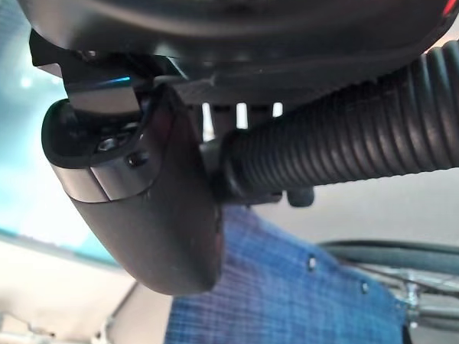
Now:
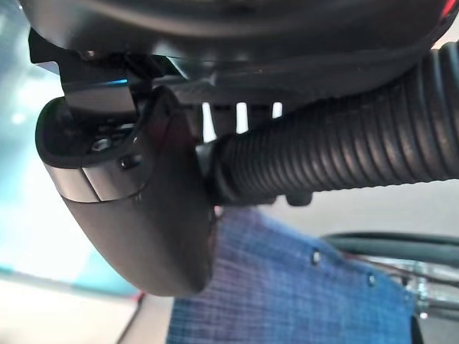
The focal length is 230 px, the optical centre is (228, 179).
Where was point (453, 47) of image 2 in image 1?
on the gripper
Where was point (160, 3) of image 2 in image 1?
on the gripper
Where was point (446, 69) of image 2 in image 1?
on the gripper
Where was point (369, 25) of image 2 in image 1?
on the gripper
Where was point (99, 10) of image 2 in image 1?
on the gripper
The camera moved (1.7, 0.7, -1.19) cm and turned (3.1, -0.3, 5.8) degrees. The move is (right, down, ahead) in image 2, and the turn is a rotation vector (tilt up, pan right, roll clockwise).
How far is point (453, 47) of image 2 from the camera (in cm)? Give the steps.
Match in image 1: it moves with the camera, so can't triangulate
Estimated depth ≈ 5.0 cm
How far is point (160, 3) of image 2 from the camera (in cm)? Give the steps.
Match in image 1: it moves with the camera, so can't triangulate
Estimated depth ≈ 4.1 cm
